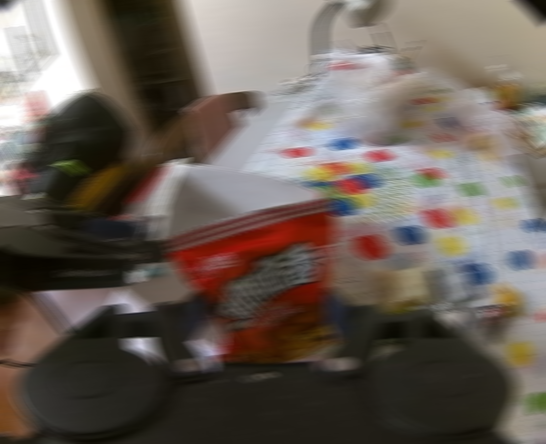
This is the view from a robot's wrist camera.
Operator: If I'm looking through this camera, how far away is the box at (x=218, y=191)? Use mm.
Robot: It's 399 millimeters away.
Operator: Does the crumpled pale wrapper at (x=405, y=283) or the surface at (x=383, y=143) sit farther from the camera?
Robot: The surface at (x=383, y=143) is the farther one.
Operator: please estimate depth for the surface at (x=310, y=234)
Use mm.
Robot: Roughly 132 millimeters.
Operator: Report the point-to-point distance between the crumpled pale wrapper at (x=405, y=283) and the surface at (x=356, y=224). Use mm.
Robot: That's roughly 142 millimeters.
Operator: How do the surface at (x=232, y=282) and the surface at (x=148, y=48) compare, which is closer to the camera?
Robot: The surface at (x=232, y=282).
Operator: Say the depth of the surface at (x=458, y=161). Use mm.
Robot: Around 453 millimeters.
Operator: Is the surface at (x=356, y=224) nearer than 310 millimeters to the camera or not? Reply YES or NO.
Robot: NO
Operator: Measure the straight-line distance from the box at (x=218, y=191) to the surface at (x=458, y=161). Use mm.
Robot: Looks like 537 millimeters.
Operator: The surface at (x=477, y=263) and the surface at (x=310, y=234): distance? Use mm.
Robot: ~365 millimeters
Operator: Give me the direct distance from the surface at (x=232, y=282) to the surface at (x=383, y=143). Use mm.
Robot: Around 522 millimeters, point to point.
